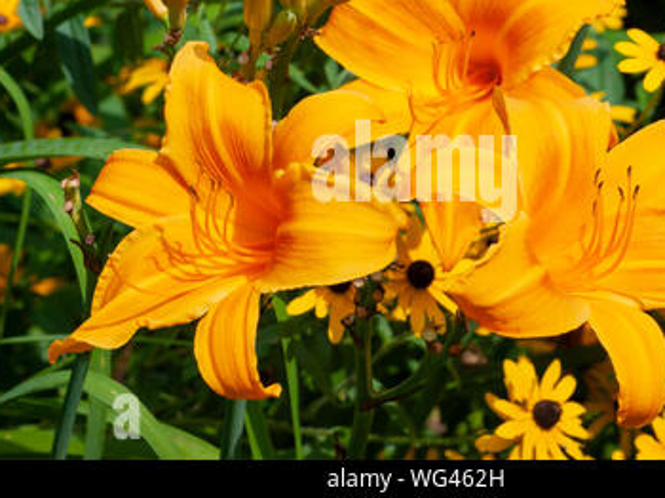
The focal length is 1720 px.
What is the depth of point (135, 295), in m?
0.543
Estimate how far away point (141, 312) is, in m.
0.539
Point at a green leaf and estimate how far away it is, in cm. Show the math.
Position in the image: (151, 424)
Endpoints: (86, 381), (215, 459)
Size in the image = sqrt((215 - 86)^2 + (459 - 381)^2) = 151 px
True size ≈ 5.6 cm
Depth = focal length * true size / size in the image = 1720 * 5.6 / 151 = 63.8 cm
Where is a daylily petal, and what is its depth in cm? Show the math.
Position in the image: (149, 287)
Endpoints: (50, 350), (200, 255)
Size in the image = sqrt((200 - 50)^2 + (350 - 255)^2) = 178 px
True size ≈ 5.6 cm
Depth = focal length * true size / size in the image = 1720 * 5.6 / 178 = 54.1 cm
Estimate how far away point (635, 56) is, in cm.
77.0
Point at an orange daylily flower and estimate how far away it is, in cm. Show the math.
Position in the image: (221, 229)
Endpoints: (175, 324), (266, 92)
Size in the image = sqrt((266 - 175)^2 + (324 - 92)^2) = 249 px
True size ≈ 7.9 cm
Depth = focal length * true size / size in the image = 1720 * 7.9 / 249 = 54.6 cm
